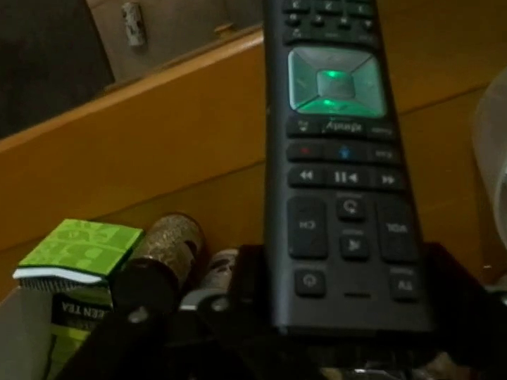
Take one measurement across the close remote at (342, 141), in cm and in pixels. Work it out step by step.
Physical size ≈ 4.2 cm
Endpoints: (266, 149), (398, 136)
Size in pixels = √((398 - 266)² + (149 - 136)²) = 133 px
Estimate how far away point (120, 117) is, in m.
0.41
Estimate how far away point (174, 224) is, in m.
0.41
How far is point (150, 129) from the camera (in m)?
0.41
